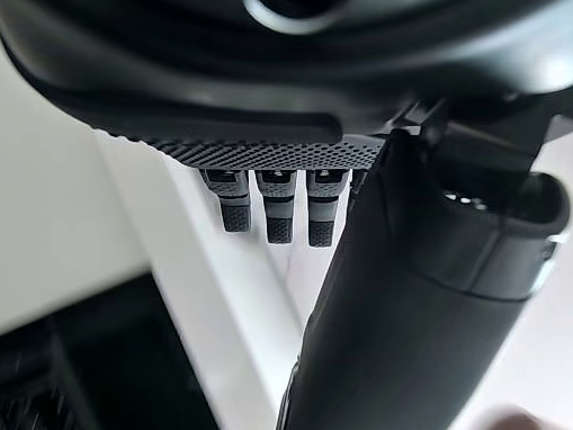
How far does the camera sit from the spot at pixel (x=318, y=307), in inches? 3.2 in or so.
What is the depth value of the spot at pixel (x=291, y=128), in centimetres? Looks like 5.9 cm.
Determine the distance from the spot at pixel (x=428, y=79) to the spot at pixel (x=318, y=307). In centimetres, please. My estimate is 5.5 cm.
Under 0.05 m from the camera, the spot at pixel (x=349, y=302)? No.
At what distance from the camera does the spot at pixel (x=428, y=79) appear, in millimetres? About 48 mm from the camera.
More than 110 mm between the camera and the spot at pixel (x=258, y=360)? Yes.
